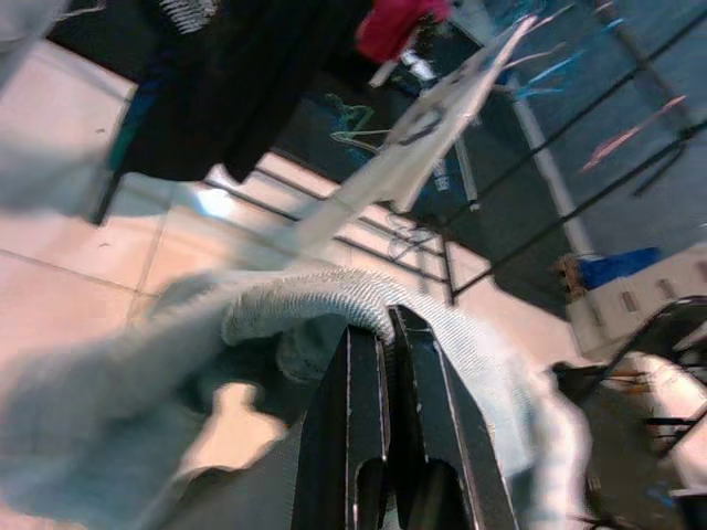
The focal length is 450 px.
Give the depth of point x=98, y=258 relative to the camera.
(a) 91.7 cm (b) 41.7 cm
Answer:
(a)
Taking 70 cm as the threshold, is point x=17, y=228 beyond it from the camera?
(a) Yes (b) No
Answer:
(a)
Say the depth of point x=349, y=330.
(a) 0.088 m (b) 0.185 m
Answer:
(a)
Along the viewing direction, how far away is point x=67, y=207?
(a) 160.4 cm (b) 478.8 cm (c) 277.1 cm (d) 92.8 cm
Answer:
(d)
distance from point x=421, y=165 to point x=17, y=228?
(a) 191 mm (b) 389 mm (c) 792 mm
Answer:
(c)
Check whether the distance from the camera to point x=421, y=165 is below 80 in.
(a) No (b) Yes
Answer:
(b)
